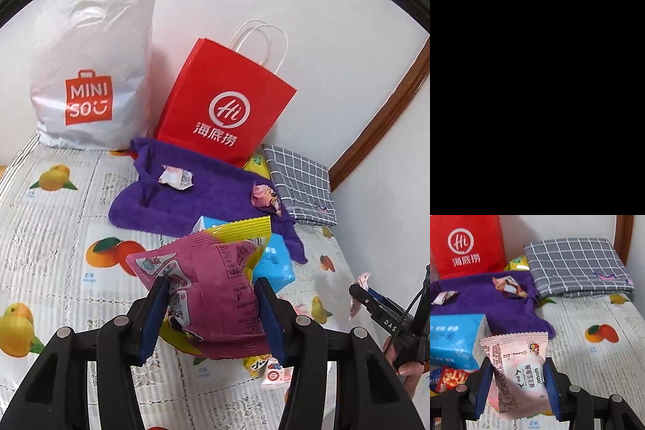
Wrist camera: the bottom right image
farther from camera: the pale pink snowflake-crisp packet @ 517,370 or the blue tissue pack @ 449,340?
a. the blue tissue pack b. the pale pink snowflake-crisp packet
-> a. the blue tissue pack
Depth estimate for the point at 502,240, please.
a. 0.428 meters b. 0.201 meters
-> a. 0.428 meters
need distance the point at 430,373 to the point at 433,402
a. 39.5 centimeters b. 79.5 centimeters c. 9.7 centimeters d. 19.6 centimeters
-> d. 19.6 centimeters
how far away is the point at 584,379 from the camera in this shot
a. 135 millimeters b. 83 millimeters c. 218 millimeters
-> c. 218 millimeters
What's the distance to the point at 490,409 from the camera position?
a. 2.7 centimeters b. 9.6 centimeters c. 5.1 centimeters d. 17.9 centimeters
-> d. 17.9 centimeters
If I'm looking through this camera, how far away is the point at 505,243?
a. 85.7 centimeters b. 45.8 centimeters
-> b. 45.8 centimeters
